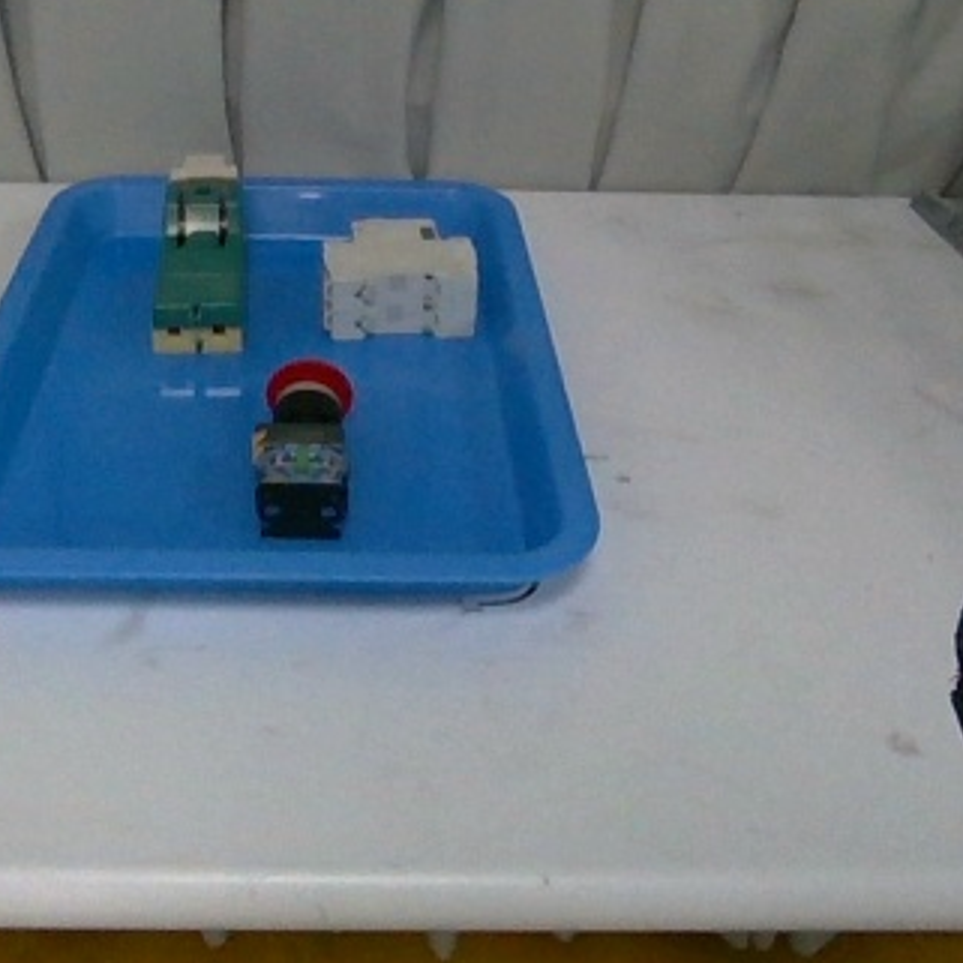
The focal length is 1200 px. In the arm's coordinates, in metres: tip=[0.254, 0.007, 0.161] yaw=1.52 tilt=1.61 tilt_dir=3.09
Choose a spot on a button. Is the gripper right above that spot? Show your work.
Button: pixel (307, 457)
Going straight down, the gripper lands: below the image
Error right in the image ≈ -0.018 m
Error up in the image ≈ 0.319 m
Image right, in the arm's axes = (cos(yaw), sin(yaw)) = (cos(1.52), sin(1.52)) = (0.051, 0.999)
Image up, in the arm's axes = (-sin(yaw), cos(yaw)) = (-0.999, 0.051)
Move = error right · image right + error up · image up = -0.018 · (0.051, 0.999) + 0.319 · (-0.999, 0.051) = (-0.320, -0.002) m
Goal = tip + move = (0.254, 0.007) + (-0.320, -0.002) = (-0.066, 0.005) m
Length of the move = √((-0.320)² + (-0.002)²) = 0.320 m
Lined up (within 0.02 m)? 0.320 ≥ 0.02, so no
